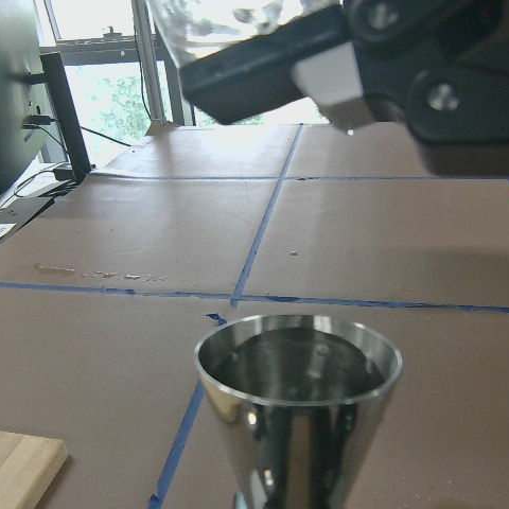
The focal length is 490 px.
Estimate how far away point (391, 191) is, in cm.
83.9
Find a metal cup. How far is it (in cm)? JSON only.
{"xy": [298, 386], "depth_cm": 17.2}
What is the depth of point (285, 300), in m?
0.576
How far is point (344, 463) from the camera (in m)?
0.136
